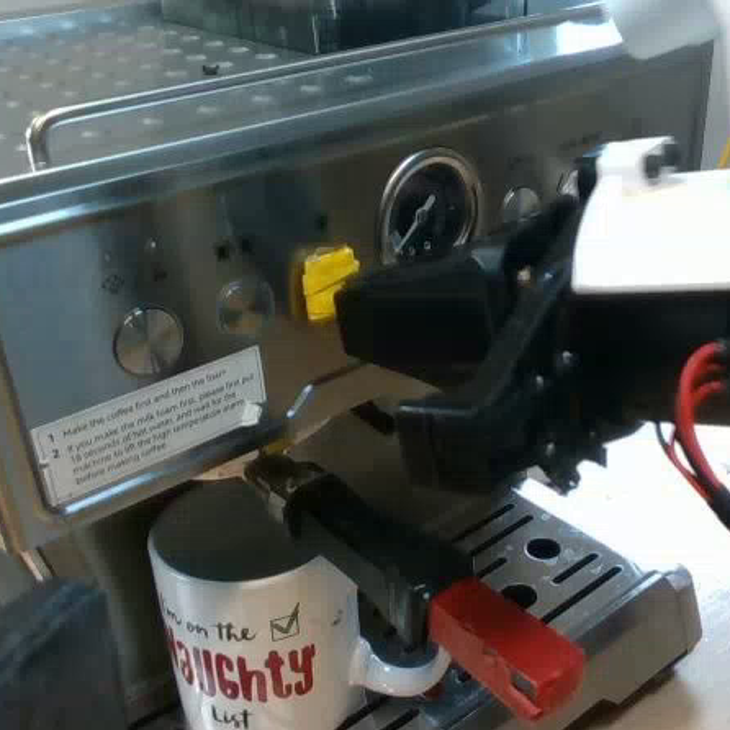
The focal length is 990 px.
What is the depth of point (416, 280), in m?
0.276
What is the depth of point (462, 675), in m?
0.462
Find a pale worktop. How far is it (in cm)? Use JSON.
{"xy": [720, 688], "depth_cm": 52.3}
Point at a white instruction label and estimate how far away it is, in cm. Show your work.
Pixel: (148, 429)
Edges: (38, 471), (263, 386)
Size in the image = sqrt((263 - 38)^2 + (471 - 386)^2) = 241 px
Real size ≈ 7.0 cm
Distance = focal length * real size / size in the image = 990 * 7.0 / 241 = 28.8 cm
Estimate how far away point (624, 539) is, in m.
0.544
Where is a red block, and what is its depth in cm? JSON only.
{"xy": [508, 642], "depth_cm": 28.1}
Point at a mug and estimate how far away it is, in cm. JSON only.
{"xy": [238, 639], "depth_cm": 38.9}
